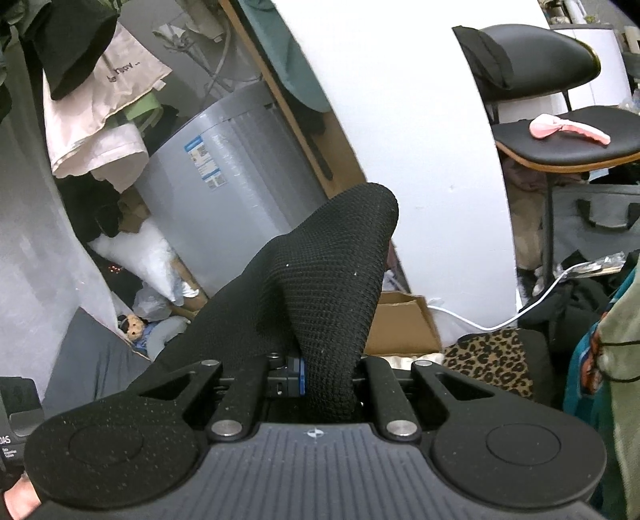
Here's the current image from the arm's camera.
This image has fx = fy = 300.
**Question:** What is the Euclidean distance between point <507, 115> and point <267, 79>?
[A] 1364 millimeters
[B] 756 millimeters
**Answer:** B

**Question:** Is point <425, 74> at less than 700 millimeters from the camera?
[A] No
[B] Yes
**Answer:** B

**Question:** Can you tell if point <225, 103> is closer to the camera than point <532, 388>?
[A] No
[B] Yes
**Answer:** A

**Question:** Is point <267, 79> in excess of 2000 millimeters from the lens?
[A] Yes
[B] No
**Answer:** B

**Question:** Which is further off, point <507, 115> or point <551, 323>?
[A] point <507, 115>
[B] point <551, 323>
**Answer:** A

**Question:** Estimate the real-world distance between point <425, 74> and point <225, 103>.
[A] 168 millimeters
[B] 360 millimeters
[C] 527 millimeters
[D] 246 millimeters
**Answer:** C

